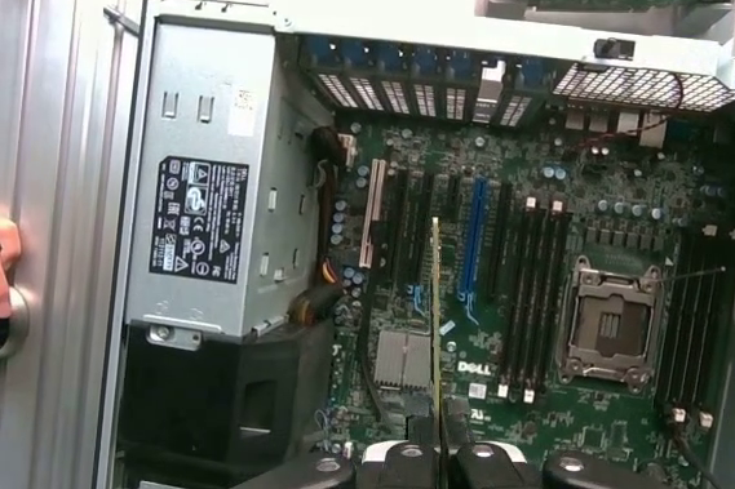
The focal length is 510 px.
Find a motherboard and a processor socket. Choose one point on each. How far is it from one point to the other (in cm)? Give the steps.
Motherboard: pixel (589, 247), depth ≈ 40.0 cm
Processor socket: pixel (612, 309), depth ≈ 39.8 cm
Offset in the image plane ≈ 5.2 cm
Depth offset = 40.0 − 39.8 = 0.2 cm
Total distance = √(offset in the image plane² + depth offset²) = √(5.2² + 0.2²) = 5.2 cm
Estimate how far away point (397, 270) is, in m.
0.410
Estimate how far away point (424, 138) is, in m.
0.408
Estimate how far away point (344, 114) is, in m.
0.411
